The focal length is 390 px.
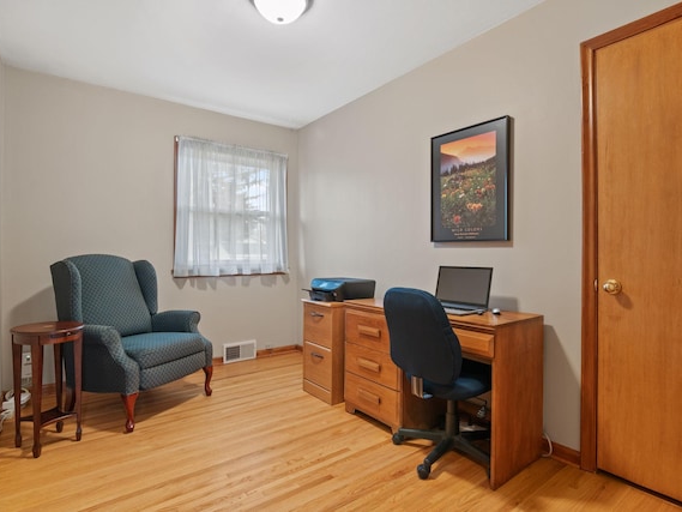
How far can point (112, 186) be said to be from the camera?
11.2 feet

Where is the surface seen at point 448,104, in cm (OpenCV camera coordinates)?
(75, -105, 274)

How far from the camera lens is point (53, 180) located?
3.16 meters

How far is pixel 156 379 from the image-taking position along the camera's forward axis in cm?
262

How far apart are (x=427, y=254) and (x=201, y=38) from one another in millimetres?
2118

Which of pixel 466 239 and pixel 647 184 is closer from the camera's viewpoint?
pixel 647 184

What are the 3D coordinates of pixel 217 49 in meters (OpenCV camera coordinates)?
(-0.85, -1.42, 2.74)

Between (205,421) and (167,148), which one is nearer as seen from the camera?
(205,421)

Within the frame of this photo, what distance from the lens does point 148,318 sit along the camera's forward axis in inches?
124

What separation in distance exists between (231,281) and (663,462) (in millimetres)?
3468

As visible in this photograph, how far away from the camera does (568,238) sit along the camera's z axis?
2084mm

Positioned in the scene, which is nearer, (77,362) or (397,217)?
(77,362)

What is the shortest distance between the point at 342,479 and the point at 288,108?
3208mm

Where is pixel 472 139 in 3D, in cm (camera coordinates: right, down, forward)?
(86, -75, 254)

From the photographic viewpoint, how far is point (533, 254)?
2.24m

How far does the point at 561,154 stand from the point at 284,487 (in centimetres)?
220

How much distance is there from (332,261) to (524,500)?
259 centimetres

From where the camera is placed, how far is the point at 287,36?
2.57 meters

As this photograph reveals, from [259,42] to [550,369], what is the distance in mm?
2696

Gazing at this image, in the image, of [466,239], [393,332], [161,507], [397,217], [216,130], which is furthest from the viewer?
[216,130]

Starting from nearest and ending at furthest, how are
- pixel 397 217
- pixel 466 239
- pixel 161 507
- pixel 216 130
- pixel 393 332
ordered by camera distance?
pixel 161 507 → pixel 393 332 → pixel 466 239 → pixel 397 217 → pixel 216 130

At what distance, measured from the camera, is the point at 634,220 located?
5.99 feet

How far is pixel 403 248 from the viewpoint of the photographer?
3.11 meters
